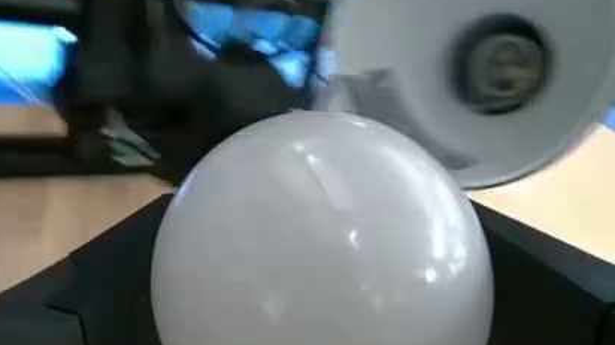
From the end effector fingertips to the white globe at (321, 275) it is 40 millimeters.
